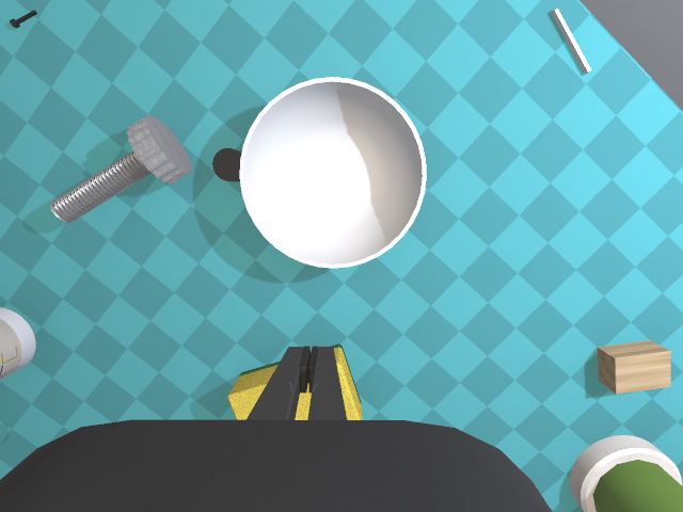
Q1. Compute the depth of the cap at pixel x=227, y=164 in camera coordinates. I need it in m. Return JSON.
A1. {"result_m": 0.290}

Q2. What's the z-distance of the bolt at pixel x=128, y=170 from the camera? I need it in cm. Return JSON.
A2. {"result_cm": 27.7}

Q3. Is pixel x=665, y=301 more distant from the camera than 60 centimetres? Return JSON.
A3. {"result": false}

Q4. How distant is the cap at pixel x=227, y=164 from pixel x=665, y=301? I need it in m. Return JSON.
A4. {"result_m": 0.383}

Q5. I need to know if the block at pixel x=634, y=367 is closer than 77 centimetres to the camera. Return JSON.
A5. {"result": true}

